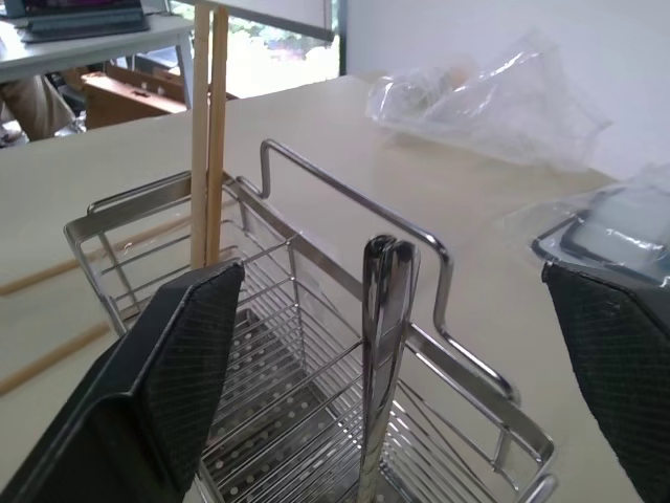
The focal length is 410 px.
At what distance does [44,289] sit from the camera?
0.356 meters

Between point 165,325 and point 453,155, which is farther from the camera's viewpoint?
point 453,155

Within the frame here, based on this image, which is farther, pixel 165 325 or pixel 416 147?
pixel 416 147

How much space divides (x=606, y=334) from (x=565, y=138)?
555 millimetres

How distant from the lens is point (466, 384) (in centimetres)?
13.9

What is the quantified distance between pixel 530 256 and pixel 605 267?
0.064 metres

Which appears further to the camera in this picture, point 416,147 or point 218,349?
point 416,147

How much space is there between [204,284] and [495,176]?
1.656 ft

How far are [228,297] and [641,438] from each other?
8.0 cm

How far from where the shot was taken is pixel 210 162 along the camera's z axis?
0.203 m

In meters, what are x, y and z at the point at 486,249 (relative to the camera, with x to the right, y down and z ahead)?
(0.158, -0.002, 0.414)

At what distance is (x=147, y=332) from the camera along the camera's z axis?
0.065m

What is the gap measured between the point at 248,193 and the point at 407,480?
18.3cm

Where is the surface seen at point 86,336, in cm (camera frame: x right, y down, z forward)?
(-18.8, 6.6, 31.7)

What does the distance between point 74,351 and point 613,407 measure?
0.339 meters

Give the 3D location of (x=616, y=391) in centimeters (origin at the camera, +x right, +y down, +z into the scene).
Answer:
(5.2, 2.5, 7.4)

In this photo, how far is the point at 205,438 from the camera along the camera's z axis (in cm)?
7.4

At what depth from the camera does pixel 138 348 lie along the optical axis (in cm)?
6.2

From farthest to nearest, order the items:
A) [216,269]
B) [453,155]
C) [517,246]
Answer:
[453,155], [517,246], [216,269]

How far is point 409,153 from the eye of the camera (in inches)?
22.33

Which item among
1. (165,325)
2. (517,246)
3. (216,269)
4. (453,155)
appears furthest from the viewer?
(453,155)

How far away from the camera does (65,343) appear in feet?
1.025

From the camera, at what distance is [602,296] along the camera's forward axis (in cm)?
7.8
